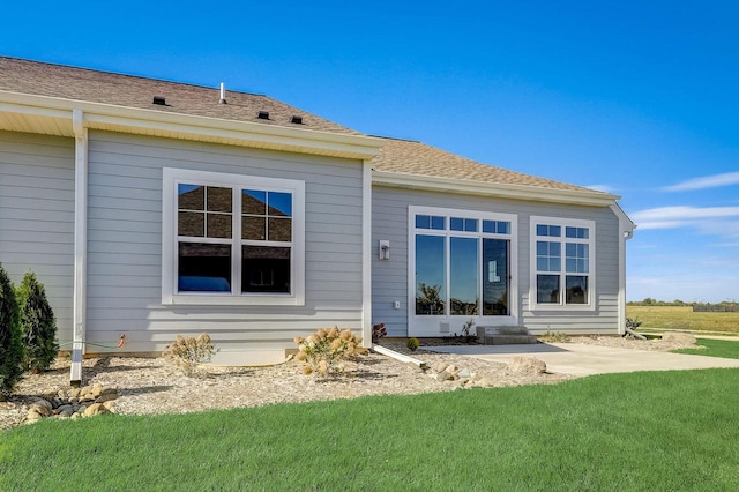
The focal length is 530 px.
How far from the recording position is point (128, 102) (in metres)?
7.34

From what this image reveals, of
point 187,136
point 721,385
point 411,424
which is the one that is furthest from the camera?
point 187,136

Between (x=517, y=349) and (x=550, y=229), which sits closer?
(x=517, y=349)

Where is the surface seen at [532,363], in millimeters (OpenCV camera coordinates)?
(1983, 1423, 6457)

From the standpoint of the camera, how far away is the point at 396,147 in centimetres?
1302

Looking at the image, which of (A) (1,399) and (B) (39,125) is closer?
(A) (1,399)

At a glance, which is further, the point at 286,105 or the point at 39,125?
the point at 286,105

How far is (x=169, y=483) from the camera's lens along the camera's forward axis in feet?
9.36

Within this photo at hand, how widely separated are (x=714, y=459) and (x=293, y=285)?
538 cm

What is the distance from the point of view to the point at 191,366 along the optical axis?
5781 millimetres

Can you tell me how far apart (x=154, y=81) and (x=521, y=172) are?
839 cm

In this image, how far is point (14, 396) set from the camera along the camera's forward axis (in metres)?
4.60

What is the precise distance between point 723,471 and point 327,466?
101 inches

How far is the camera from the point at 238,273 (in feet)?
24.2

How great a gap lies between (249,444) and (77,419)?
1.43 metres

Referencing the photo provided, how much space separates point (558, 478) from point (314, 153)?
19.0 ft

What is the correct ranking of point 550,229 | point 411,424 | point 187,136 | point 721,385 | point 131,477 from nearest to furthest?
point 131,477 < point 411,424 < point 721,385 < point 187,136 < point 550,229

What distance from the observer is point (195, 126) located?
710 centimetres

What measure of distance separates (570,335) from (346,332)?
23.1 feet

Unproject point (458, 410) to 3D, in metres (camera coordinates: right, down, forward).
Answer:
(0.74, 1.36, 4.38)

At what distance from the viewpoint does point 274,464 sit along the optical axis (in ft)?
10.3

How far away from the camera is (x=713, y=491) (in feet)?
10.4

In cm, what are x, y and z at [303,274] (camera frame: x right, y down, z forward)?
(-96, 41, 773)
